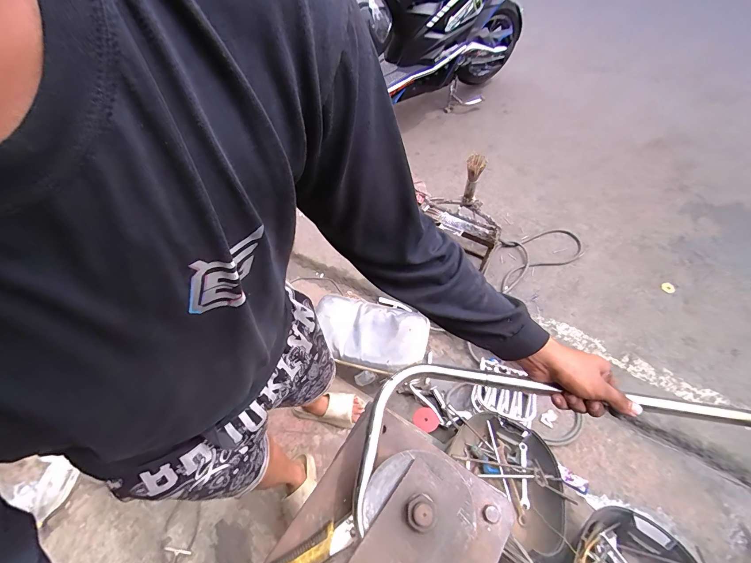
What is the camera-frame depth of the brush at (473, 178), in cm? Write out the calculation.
Edge pixels: (479, 153), (463, 202)
Real size across the view ≈ 24.3 cm
Size in pixels = √((479 - 463)² + (202 - 153)²) = 52 px
Focal length ≈ 340 px
Depth = focal length · real size / size in pixels = 340 · 24.3 / 52 = 158.9 cm
